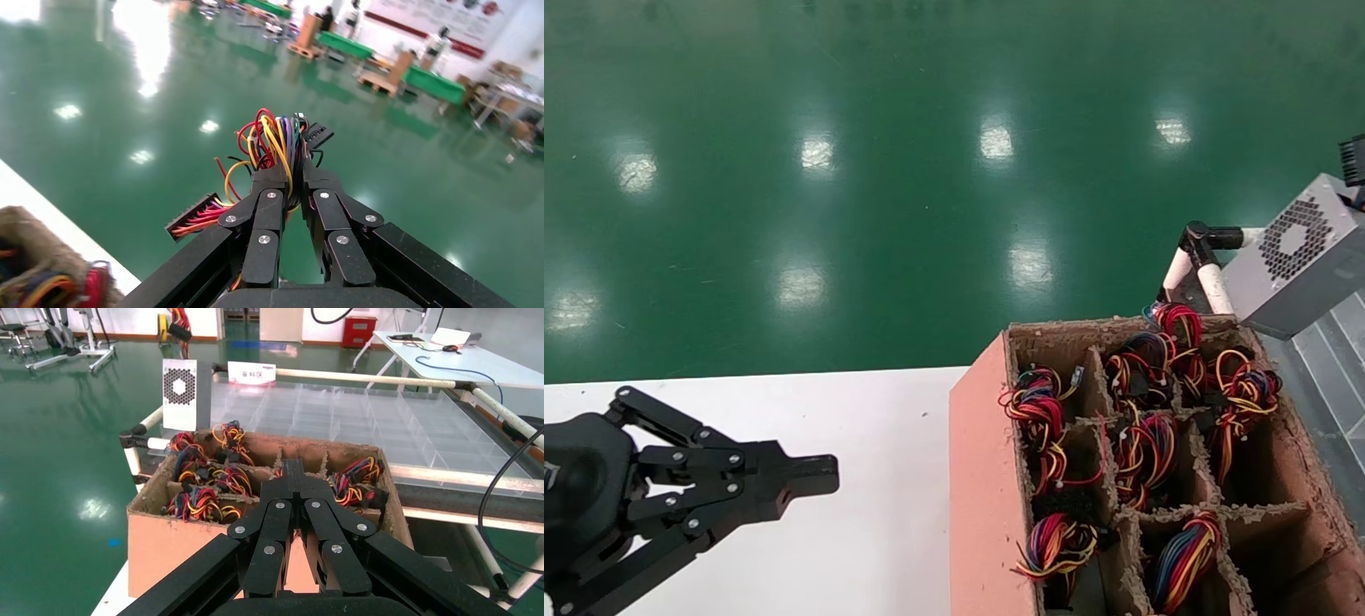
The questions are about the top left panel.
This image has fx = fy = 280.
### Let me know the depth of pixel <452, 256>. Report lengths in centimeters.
221.5 cm

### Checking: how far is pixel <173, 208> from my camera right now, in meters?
1.722 m

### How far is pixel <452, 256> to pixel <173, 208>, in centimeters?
215.9 cm

